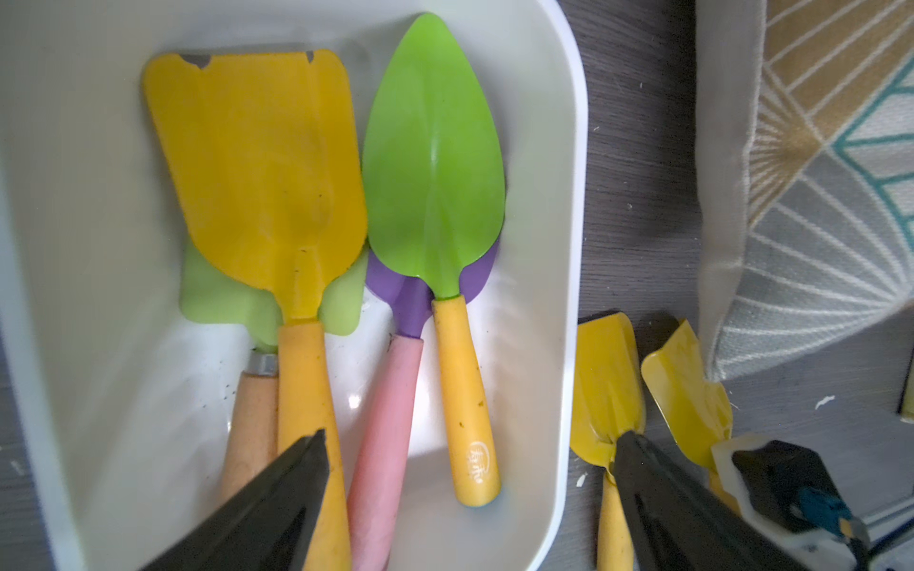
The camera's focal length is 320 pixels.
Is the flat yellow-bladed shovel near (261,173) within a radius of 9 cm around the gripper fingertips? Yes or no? No
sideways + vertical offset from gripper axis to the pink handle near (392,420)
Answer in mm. Left 33 mm, down 34 mm
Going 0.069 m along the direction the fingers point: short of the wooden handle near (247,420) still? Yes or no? No
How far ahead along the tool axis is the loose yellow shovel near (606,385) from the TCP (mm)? 91 mm
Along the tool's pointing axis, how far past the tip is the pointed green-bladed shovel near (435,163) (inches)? 3.1 in
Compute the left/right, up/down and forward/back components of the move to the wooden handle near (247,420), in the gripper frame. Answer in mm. Left 89 mm, down 21 mm, forward 30 mm
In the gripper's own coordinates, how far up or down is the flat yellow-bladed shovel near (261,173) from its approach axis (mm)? Up 65 mm
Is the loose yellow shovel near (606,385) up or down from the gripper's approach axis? Down
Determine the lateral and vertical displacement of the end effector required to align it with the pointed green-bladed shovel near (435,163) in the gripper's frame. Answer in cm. Left 1.2 cm, up 6.7 cm
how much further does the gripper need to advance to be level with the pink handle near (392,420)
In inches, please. 1.6 in
